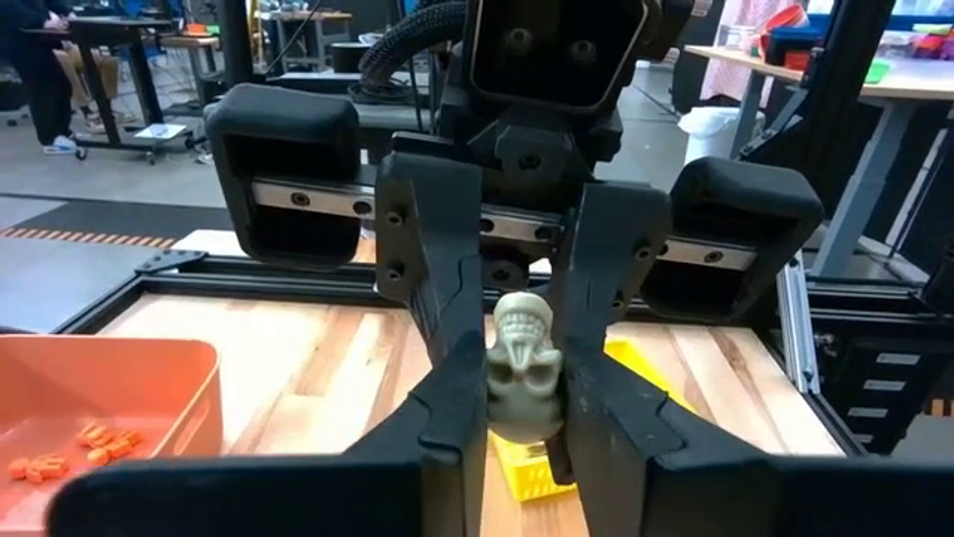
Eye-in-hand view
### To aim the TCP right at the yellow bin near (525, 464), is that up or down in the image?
down

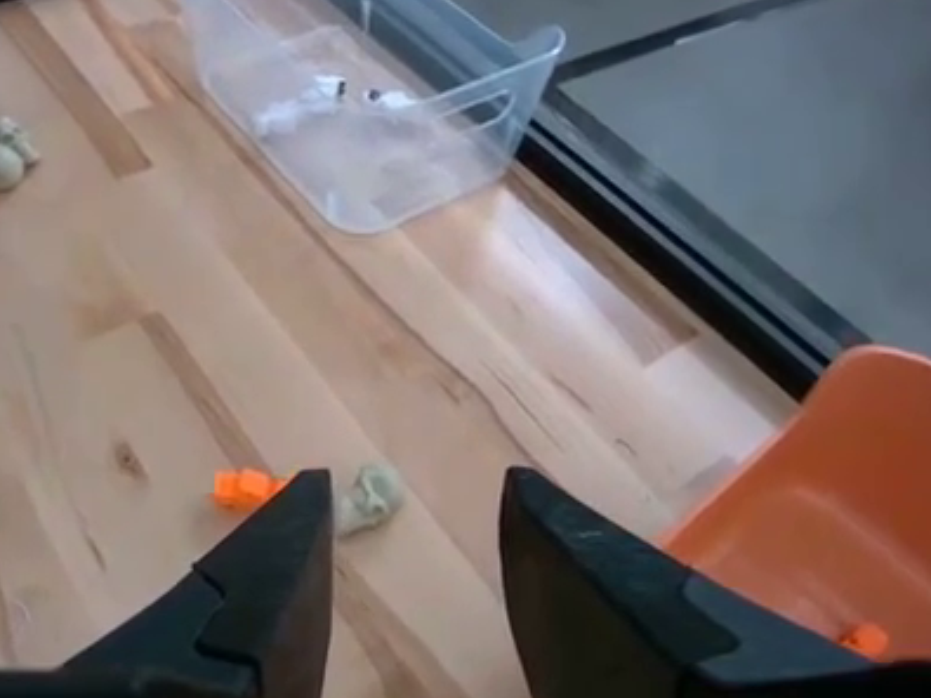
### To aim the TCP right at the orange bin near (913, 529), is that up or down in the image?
down

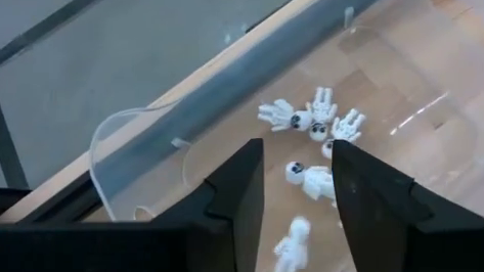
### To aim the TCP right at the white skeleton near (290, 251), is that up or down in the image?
down

